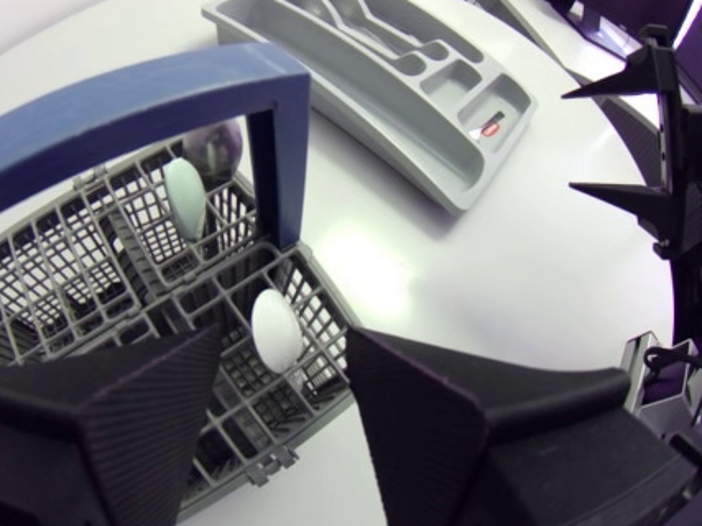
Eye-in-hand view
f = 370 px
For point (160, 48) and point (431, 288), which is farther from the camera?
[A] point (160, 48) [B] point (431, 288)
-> A
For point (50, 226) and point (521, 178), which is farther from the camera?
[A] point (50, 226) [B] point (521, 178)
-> B
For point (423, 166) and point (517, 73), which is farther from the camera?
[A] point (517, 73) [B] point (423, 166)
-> A
